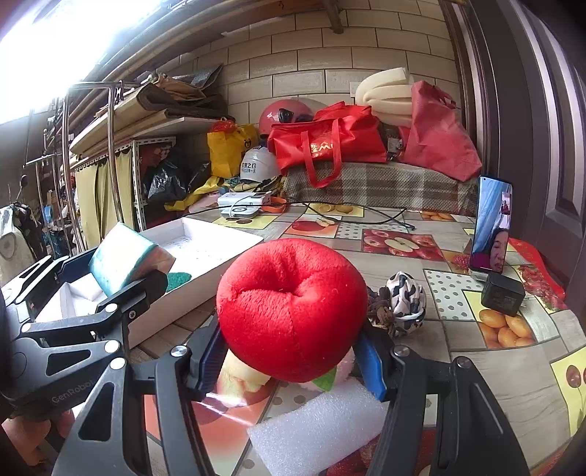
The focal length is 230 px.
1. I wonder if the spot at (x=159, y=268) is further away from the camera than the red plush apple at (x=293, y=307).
yes
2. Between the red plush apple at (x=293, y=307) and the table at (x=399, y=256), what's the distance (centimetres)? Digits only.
32.7
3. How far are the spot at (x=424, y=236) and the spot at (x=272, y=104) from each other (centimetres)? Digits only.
78.2
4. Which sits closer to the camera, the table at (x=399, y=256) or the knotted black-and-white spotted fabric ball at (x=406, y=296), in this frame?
knotted black-and-white spotted fabric ball
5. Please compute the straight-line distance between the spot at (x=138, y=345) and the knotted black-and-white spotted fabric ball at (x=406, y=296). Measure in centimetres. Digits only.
26.9
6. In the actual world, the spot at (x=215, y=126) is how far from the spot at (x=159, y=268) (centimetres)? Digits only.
91.2
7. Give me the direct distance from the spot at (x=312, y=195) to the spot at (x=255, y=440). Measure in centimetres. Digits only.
74.1
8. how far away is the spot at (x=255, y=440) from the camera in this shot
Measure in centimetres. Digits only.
10.0
